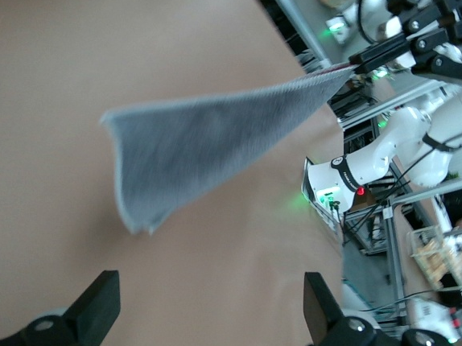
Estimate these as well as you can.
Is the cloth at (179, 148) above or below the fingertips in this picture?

Above.

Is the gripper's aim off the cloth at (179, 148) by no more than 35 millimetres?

no

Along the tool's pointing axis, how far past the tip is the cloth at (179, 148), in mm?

Roughly 112 millimetres.

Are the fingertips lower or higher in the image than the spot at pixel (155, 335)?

Higher.

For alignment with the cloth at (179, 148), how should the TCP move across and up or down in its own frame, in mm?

Left: 36 millimetres, up: 63 millimetres.

